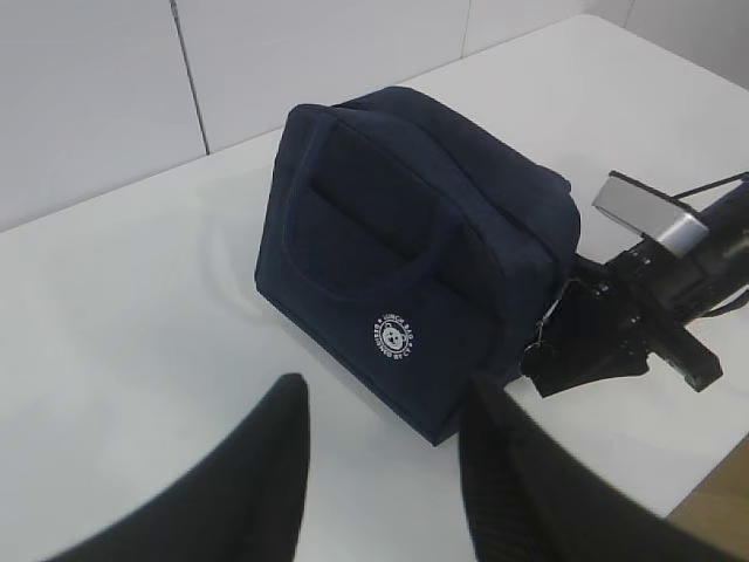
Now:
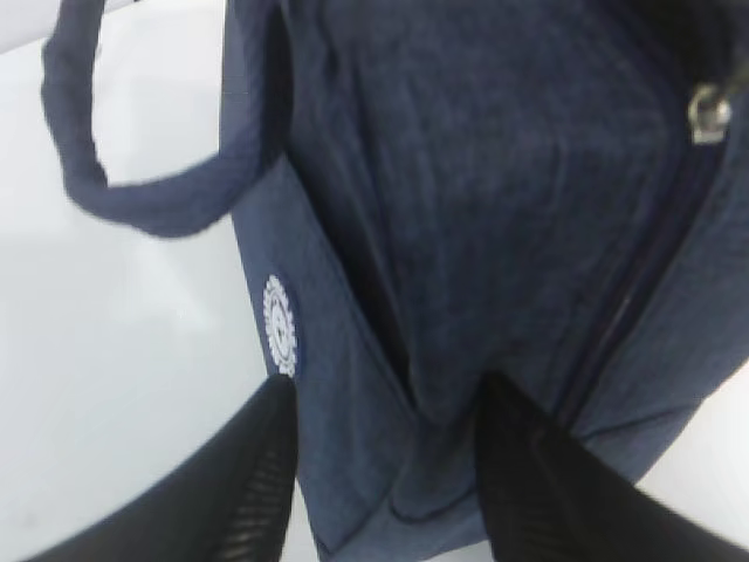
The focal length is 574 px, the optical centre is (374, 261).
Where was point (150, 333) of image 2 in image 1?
[241, 347]
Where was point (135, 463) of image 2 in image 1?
[241, 410]
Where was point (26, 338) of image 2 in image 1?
[169, 352]
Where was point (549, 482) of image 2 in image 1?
on the gripper
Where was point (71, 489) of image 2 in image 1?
[208, 424]
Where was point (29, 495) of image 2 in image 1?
[184, 428]
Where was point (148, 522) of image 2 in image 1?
on the gripper
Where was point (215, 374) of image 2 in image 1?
[280, 366]
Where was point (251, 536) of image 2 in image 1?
on the gripper
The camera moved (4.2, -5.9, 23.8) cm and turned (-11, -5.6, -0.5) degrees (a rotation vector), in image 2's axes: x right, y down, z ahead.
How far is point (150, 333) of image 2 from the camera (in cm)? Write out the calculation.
Match in image 1: (241, 347)
Lens distortion: small
With the camera's turn undone = (241, 347) rotated by (11, 5.6, 0.5) degrees = (300, 235)
Shift in x = 300 - 150 = 150 px
Pixels from centre = 300 - 374 = -74 px
Depth = (focal length * move right - pixels from centre * move ahead) / shift = (574 * 4.2 - (-74) * 23.8) / 150 = (2410.8 - (-1761.2)) / 150 = 4172 / 150 = 27.8 cm
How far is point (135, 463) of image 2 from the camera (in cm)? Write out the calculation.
Match in image 1: (241, 410)
Lens distortion: small
With the camera's turn undone = (241, 410) rotated by (11, 5.6, 0.5) degrees = (301, 294)
Shift in y = 294 - 463 = -169 px
Pixels from centre = 294 - 261 = 33 px
Depth = (focal length * move down - pixels from centre * move ahead) / shift = (574 * (-5.9) - 33 * 23.8) / (-169) = (-3386.6 - 785.4) / (-169) = -4172 / (-169) = 24.7 cm
